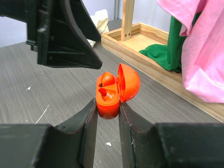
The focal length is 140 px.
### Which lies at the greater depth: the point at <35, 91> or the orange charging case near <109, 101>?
the point at <35, 91>

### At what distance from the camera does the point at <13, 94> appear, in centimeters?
about 37.3 centimeters

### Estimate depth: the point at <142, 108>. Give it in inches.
about 13.6 inches

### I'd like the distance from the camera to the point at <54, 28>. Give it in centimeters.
about 15.0 centimeters

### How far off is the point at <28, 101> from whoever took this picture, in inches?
about 14.0 inches

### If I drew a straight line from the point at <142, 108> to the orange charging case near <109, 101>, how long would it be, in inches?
about 9.9 inches

